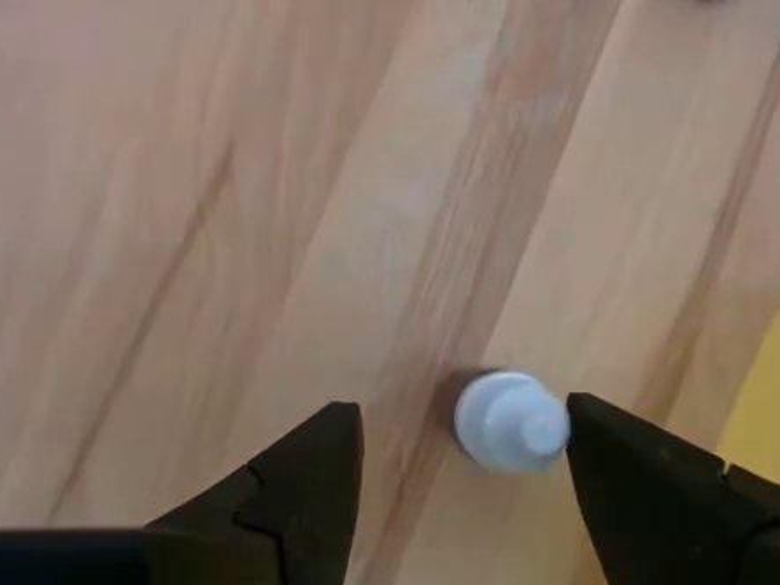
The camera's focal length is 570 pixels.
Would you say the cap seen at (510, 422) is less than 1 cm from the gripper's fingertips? No
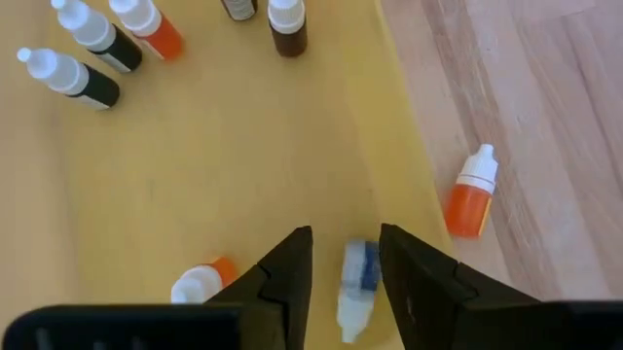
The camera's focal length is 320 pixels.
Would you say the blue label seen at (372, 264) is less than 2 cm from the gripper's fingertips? No
